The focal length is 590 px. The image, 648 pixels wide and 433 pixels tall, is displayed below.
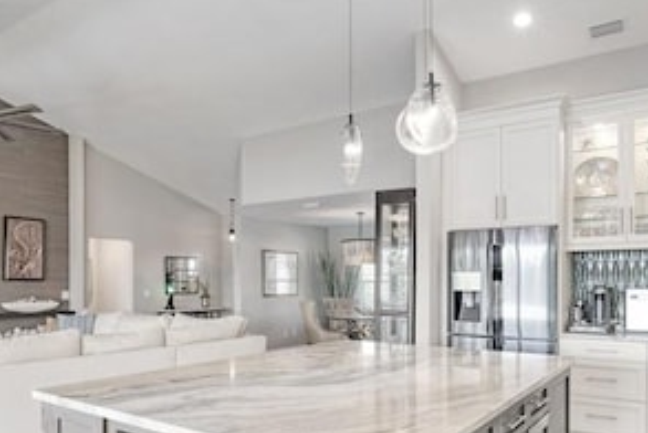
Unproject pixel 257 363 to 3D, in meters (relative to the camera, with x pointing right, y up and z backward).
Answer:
(-0.33, -0.70, -2.70)

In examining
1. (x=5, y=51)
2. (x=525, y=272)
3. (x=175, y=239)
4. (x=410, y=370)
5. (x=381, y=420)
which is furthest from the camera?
(x=175, y=239)

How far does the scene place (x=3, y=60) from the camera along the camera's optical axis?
660cm

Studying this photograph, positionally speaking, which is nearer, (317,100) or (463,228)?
(463,228)

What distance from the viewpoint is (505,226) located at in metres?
5.12

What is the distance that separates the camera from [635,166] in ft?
16.6

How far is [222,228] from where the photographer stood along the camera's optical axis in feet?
35.8

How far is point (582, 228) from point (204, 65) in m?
3.89

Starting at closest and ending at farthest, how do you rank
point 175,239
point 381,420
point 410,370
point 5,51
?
point 381,420
point 410,370
point 5,51
point 175,239

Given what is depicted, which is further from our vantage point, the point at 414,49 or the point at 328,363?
the point at 414,49

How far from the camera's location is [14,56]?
644 centimetres

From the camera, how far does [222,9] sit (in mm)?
5219

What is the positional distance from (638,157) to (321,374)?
373cm

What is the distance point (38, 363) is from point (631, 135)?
4.75 meters

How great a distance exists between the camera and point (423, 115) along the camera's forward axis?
2880mm

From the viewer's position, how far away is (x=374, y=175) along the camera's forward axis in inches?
275

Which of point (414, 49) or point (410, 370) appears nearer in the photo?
point (410, 370)

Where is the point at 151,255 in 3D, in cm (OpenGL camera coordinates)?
(-293, -67, -951)

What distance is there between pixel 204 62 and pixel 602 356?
177 inches

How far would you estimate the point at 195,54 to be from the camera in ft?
19.6

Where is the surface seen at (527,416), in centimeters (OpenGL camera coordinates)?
(80, -81, -240)

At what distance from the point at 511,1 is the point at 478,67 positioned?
3.15 ft

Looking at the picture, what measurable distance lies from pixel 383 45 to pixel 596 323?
305 centimetres
